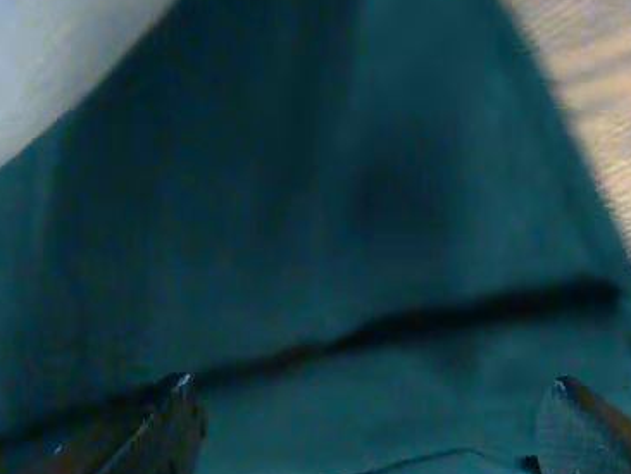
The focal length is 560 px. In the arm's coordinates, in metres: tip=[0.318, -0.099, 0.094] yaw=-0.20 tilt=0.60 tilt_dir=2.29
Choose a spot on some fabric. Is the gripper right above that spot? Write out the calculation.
Fabric: pixel (323, 218)
Spot straight below the gripper: (519, 284)
Error right in the image ≈ -0.077 m
Error up in the image ≈ 0.017 m
Image right, in the arm's axes = (cos(yaw), sin(yaw)) = (cos(-0.20), sin(-0.20)) = (0.980, -0.199)
Image up, in the arm's axes = (-sin(yaw), cos(yaw)) = (0.199, 0.980)
Move = error right * image right + error up * image up = -0.077 * (0.980, -0.199) + 0.017 * (0.199, 0.980) = (-0.072, 0.032) m
New position = tip + move = (0.318, -0.099) + (-0.072, 0.032) = (0.246, -0.067) m
Distance to move = sqrt((-0.072)^2 + 0.032^2) = 0.079 m
Lined up (within 0.02 m)? 0.079 >= 0.02, so no
